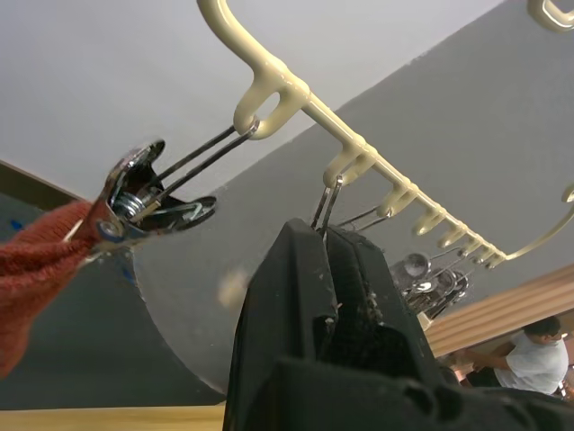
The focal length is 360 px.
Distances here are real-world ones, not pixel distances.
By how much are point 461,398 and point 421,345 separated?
1.5 cm

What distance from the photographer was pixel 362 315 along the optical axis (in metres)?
0.066

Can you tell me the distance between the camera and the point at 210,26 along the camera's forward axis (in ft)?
0.315

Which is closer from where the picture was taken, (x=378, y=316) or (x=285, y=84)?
(x=378, y=316)

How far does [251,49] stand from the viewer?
3.91 inches

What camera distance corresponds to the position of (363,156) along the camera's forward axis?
0.433ft

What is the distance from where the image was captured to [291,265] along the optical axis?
72 millimetres

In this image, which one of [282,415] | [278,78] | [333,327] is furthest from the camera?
[278,78]

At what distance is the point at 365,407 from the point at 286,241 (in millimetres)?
42

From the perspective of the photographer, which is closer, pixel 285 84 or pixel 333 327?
pixel 333 327

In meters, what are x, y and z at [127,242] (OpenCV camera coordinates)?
(-0.058, 0.010, 0.128)

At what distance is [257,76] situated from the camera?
0.349 ft

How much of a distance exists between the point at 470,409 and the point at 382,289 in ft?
0.087

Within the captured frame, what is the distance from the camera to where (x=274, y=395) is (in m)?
0.047

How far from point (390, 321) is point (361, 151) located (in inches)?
3.00

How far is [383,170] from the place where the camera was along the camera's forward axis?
150mm

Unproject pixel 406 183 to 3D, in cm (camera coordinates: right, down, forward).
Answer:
(5.6, -1.5, 16.8)

